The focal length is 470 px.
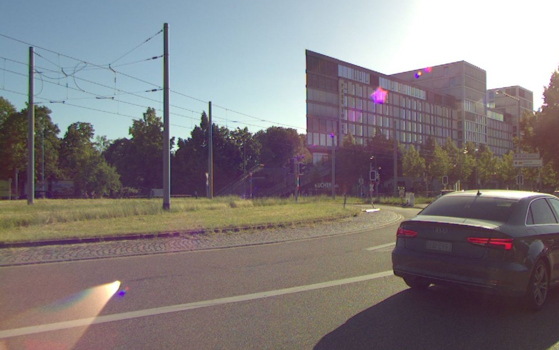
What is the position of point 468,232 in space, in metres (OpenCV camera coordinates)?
(2.04, 0.60, 5.13)

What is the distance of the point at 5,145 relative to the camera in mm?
74190

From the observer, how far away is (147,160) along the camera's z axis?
215 feet

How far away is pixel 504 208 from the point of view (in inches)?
220

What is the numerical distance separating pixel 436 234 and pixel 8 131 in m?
80.6

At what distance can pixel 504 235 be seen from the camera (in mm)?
5399

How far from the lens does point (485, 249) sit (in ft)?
17.0

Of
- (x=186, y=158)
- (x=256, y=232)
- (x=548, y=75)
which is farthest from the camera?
(x=186, y=158)

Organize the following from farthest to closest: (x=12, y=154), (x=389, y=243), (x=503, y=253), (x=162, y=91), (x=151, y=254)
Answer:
(x=12, y=154) → (x=162, y=91) → (x=151, y=254) → (x=389, y=243) → (x=503, y=253)

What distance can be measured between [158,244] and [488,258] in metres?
6.94

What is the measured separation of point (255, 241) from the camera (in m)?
10.9

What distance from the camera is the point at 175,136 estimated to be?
69833mm

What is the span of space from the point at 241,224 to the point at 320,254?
5088mm

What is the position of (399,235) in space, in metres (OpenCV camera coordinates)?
(1.48, 0.71, 5.86)

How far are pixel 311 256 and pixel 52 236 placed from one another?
5.96 meters

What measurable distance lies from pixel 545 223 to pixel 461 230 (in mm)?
1771

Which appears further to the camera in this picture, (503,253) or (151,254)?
(151,254)

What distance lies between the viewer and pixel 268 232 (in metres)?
12.3

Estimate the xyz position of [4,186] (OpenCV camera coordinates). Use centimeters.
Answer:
(-4505, 178, 7599)

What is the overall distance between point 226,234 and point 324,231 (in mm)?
3111

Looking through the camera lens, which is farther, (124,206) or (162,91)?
(162,91)

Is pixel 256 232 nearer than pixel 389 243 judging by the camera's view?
No

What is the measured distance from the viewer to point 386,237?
19.2ft
